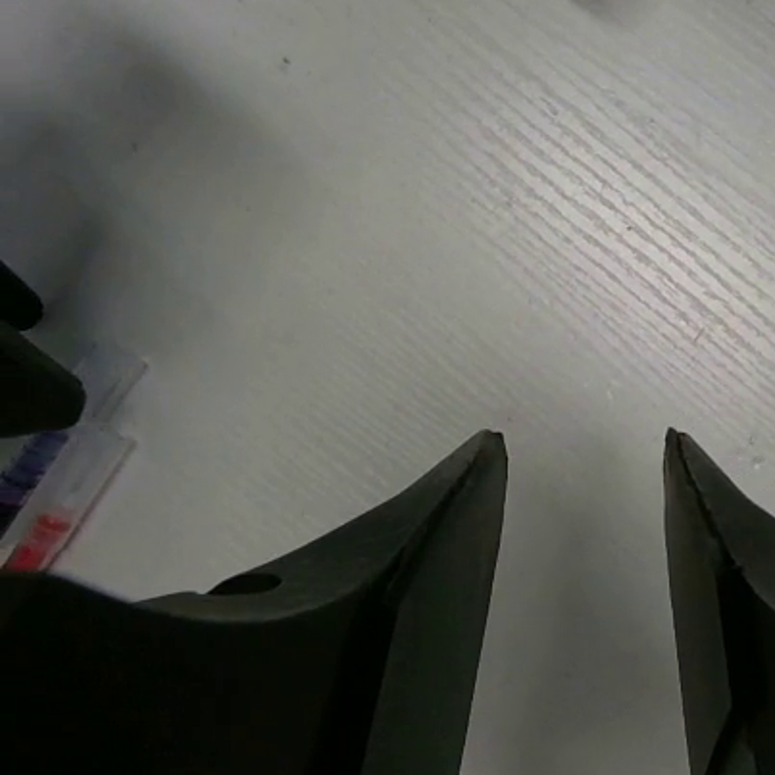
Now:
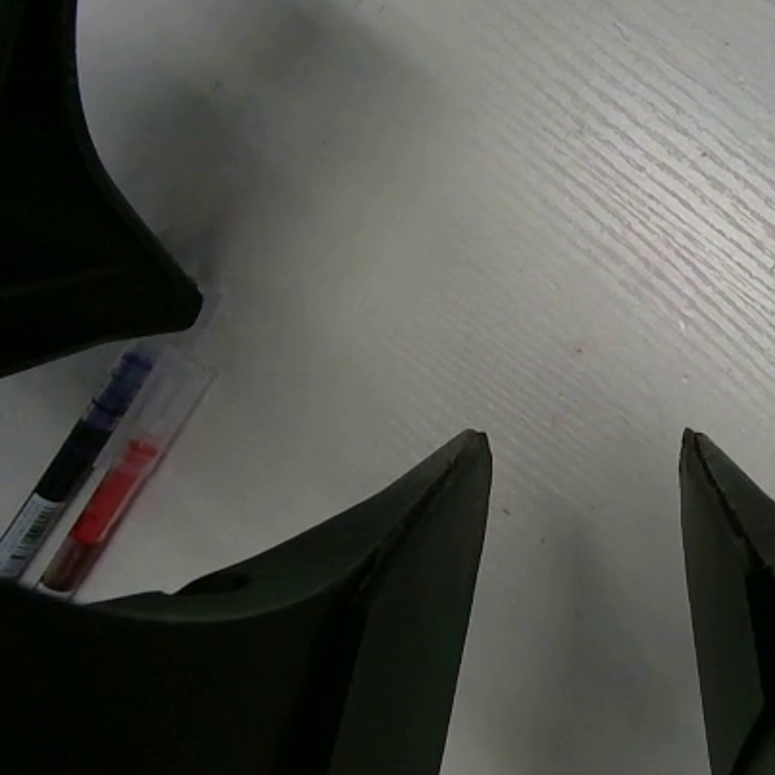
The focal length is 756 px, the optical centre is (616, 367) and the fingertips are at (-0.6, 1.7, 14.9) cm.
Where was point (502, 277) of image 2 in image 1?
[432, 347]
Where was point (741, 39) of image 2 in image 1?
[666, 117]
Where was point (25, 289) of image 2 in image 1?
out of view
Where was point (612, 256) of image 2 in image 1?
[542, 327]
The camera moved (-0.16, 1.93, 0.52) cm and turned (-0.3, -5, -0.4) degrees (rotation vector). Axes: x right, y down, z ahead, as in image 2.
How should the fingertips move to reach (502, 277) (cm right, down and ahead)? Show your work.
Match in image 1: (432, 347)
Lens distortion: small
With the camera's turn undone = (432, 347) rotated by (0.3, 5, 0.4) degrees = (501, 342)
Shift in y = 342 − 277 = 65 px
Pixels from centre = 342 − 367 = -25 px
Depth = (focal length × move down − pixels from centre × move ahead) / shift = (756 × 1.93 − (-25) × 0.52) / 65 = (1459.08 − (-13)) / 65 = 1472.08 / 65 = 22.6 cm
Right of the camera = (x − centre x) × depth / focal length = (502 − 616) × 22.6 / 756 = -3.4 cm
Down from the camera = (y − centre y) × depth / focal length = (277 − 367) × 22.6 / 756 = -2.7 cm
Offset = (right, down, depth) − fingertips = (-3.4, -2.7, 22.6) − (-0.6, 1.7, 14.9) = (-2.8, -4.4, 7.7) cm
Between the fingers? no
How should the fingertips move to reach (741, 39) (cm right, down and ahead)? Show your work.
Match in image 1: (666, 117)
Lens distortion: small
With the camera's turn undone = (666, 117) rotated by (0.3, 5, 0.4) degrees = (735, 111)
Shift in y = 111 − 39 = 72 px
Pixels from centre = 111 − 367 = -256 px
Depth = (focal length × move down − pixels from centre × move ahead) / shift = (756 × 1.93 − (-256) × 0.52) / 72 = (1459.08 − (-133.12)) / 72 = 1592.2 / 72 = 22.1 cm
Right of the camera = (x − centre x) × depth / focal length = (741 − 616) × 22.1 / 756 = 3.7 cm
Down from the camera = (y − centre y) × depth / focal length = (39 − 367) × 22.1 / 756 = -9.6 cm
Offset = (right, down, depth) − fingertips = (3.7, -9.6, 22.1) − (-0.6, 1.7, 14.9) = (4.3, -11.3, 7.2) cm
Between the fingers? no
